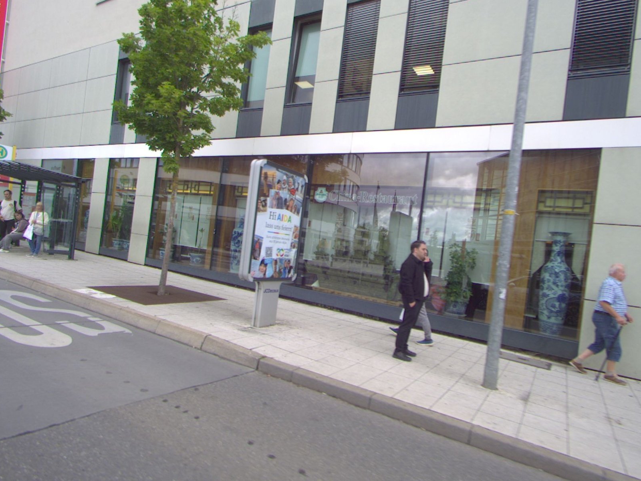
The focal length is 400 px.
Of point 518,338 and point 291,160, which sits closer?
point 518,338

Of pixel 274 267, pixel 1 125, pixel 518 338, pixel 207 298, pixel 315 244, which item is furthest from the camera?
pixel 1 125

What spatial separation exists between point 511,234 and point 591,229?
3.21 meters

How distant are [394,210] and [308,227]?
239 cm

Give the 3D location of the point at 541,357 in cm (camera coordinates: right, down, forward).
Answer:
(390, 198, 681)

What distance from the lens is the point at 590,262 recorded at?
21.3ft

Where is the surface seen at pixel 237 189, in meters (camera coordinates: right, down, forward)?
(-2.39, -1.42, 11.54)

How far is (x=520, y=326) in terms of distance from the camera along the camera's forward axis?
711 centimetres

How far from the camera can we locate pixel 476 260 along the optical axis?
786 centimetres

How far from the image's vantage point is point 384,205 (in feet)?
28.7

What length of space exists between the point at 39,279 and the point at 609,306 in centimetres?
1036

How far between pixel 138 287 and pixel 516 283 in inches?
311

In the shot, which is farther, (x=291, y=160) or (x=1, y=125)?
(x=1, y=125)

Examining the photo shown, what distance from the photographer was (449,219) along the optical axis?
8.29m

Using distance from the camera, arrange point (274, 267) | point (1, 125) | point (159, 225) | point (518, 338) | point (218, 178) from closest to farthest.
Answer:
point (274, 267) → point (518, 338) → point (218, 178) → point (159, 225) → point (1, 125)

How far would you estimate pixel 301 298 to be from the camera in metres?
9.53

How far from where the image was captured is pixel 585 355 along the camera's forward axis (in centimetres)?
603

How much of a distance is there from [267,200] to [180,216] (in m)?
7.72

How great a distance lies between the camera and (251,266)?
5.99m

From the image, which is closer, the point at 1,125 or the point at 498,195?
the point at 498,195

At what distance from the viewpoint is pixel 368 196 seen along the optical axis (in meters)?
9.02

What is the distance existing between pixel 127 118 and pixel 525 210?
8322mm

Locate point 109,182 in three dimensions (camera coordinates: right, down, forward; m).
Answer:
(-7.62, -2.00, 14.55)
